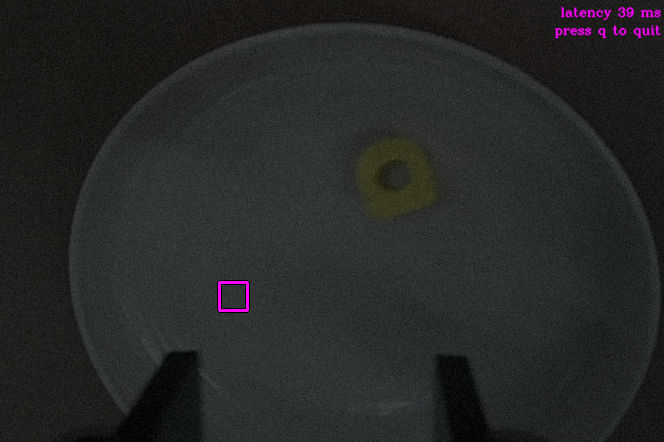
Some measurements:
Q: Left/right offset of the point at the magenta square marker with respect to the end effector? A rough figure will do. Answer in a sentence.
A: Measured left/right from the fingertips, the point at the magenta square marker sits 4 centimetres left.
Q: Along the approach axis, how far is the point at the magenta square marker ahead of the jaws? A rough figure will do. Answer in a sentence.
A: Along the tool axis, the point at the magenta square marker sits beyond the tool tip by 11 centimetres.
